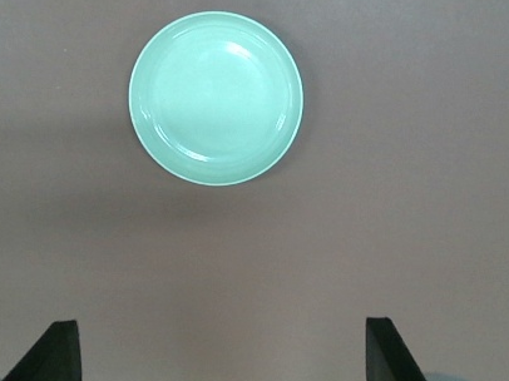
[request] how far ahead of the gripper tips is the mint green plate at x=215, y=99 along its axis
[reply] Estimated 0.421 m.
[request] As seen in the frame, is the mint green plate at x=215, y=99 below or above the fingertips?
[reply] The mint green plate at x=215, y=99 appears above the fingertips in the frame.
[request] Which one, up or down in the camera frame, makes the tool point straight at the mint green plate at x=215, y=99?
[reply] I'd say up.
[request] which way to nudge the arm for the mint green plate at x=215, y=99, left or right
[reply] For the mint green plate at x=215, y=99, it's left.
